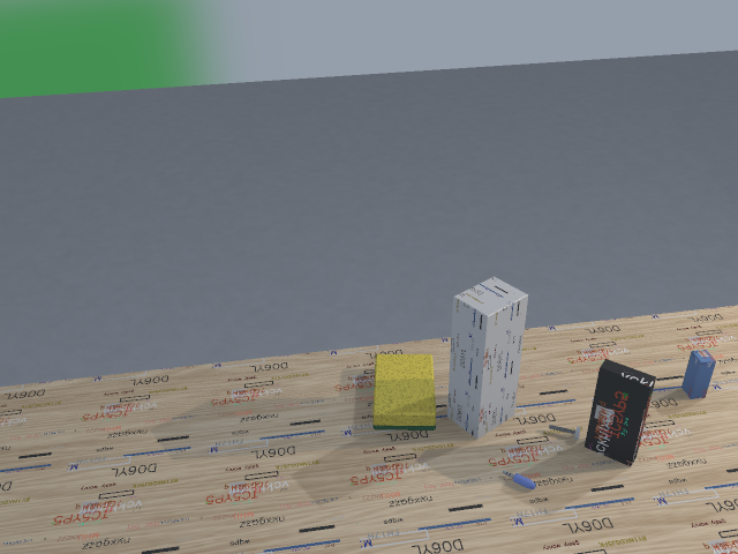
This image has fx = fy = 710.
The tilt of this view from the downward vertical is 58°.
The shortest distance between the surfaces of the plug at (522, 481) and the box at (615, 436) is 3.4 in.
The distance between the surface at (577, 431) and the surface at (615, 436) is 1.8 in.
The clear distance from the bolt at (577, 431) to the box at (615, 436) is 0.3 in.
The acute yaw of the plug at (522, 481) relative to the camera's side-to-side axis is 36°.
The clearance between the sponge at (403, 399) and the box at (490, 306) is 0.6 in.
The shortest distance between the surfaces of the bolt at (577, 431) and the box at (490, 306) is 1.7 in.
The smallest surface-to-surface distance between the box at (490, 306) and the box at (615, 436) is 3.4 in.
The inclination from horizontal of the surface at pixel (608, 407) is 90°.
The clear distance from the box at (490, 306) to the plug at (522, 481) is 2.2 in.
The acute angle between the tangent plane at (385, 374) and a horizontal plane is 0°.
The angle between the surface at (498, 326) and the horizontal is 90°.
